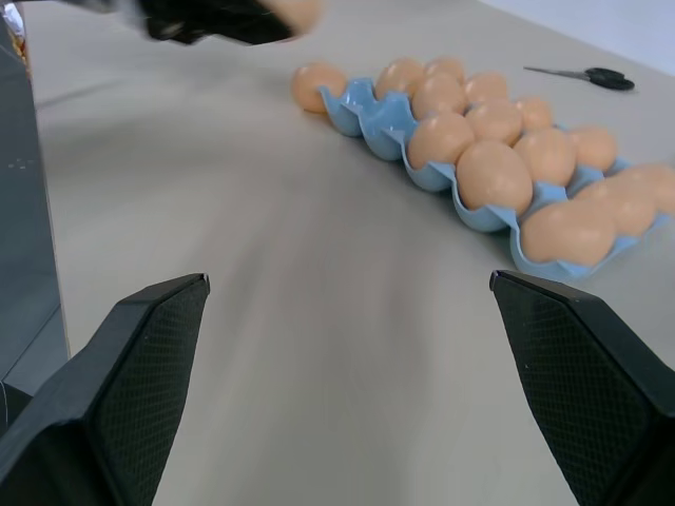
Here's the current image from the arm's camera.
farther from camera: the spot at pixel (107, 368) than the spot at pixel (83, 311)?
nope
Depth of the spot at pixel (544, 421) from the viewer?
~7.9 centimeters
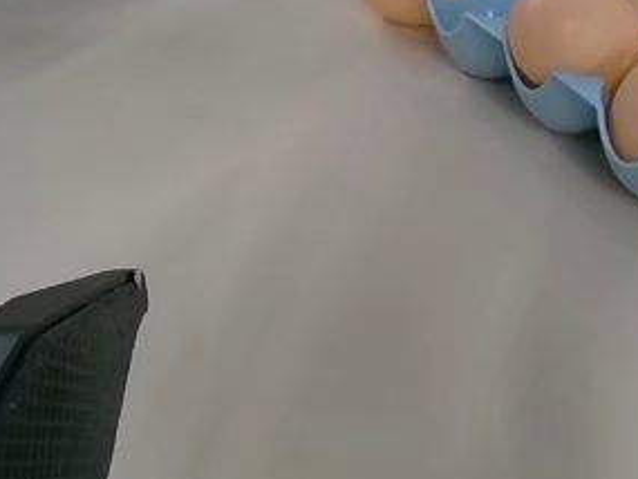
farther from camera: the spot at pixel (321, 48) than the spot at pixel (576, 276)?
yep
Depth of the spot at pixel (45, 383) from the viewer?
~7.7 centimeters
